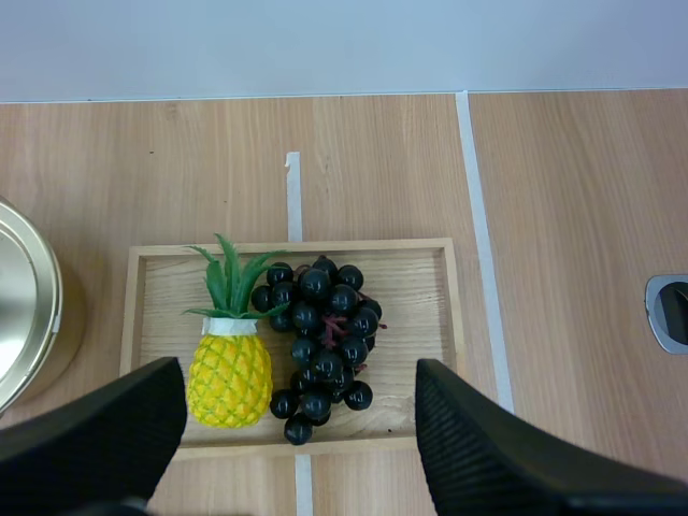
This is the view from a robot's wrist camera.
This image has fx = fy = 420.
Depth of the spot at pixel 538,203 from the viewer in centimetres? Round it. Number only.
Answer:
38
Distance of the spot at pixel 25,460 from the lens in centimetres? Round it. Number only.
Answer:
6
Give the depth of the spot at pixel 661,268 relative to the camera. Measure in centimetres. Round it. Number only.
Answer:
37
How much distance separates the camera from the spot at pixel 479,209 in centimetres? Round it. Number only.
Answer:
37
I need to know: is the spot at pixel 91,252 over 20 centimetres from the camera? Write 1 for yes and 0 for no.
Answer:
1
